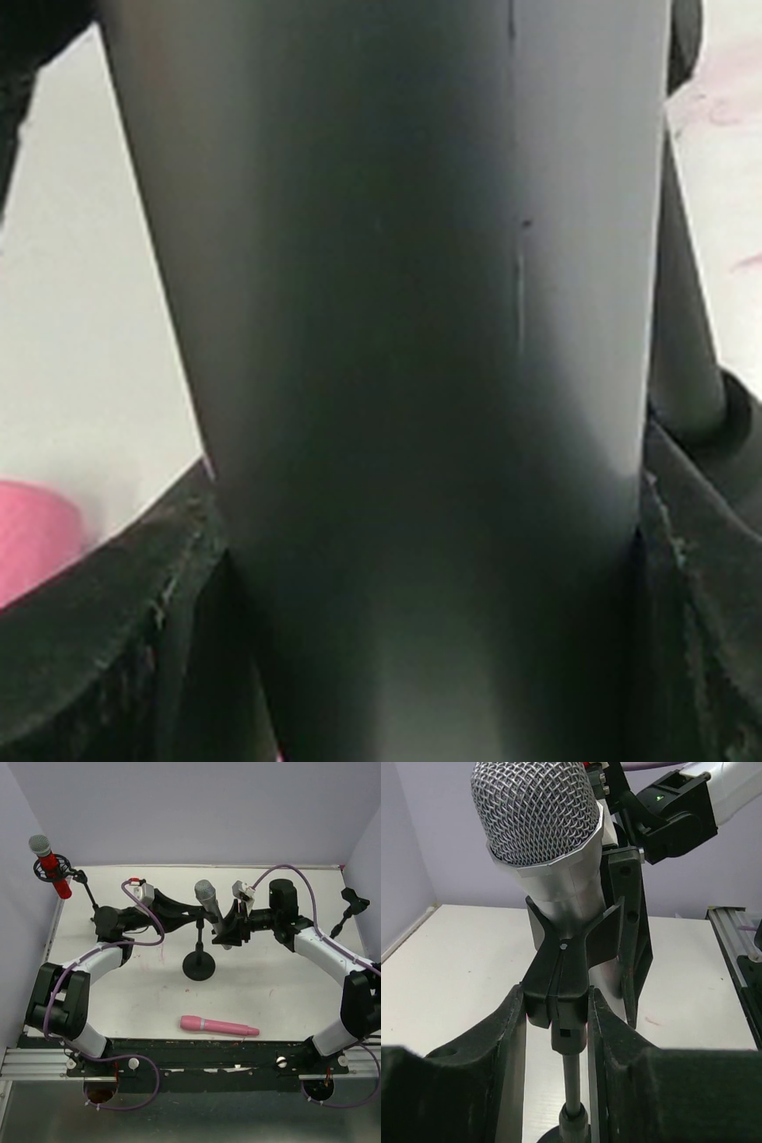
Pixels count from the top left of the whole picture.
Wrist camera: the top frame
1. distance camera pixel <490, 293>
8.7 cm
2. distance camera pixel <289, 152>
8.1 cm
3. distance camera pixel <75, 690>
8.1 cm
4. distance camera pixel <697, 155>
41.4 cm
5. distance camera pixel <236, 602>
11.0 cm
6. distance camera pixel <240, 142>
8.2 cm
